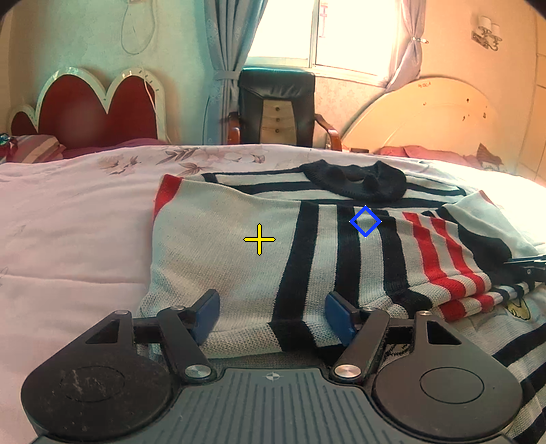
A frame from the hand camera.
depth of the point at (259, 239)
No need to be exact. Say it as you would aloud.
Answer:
Twenty-one centimetres
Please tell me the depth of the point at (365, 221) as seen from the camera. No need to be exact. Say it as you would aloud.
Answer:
Twenty-two centimetres
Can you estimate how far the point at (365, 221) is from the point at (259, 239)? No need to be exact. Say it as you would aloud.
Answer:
Ten centimetres
